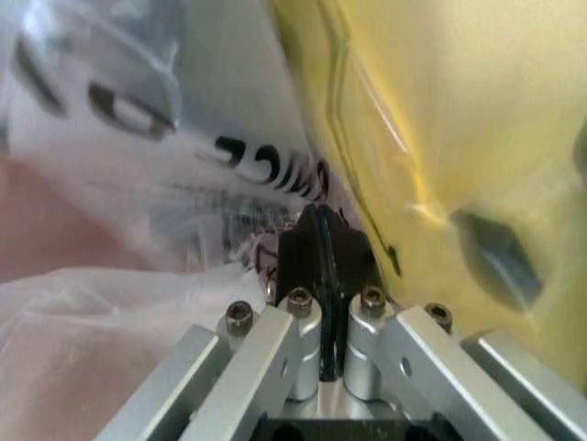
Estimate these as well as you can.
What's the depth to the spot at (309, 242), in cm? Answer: Somewhere near 11.5 cm.
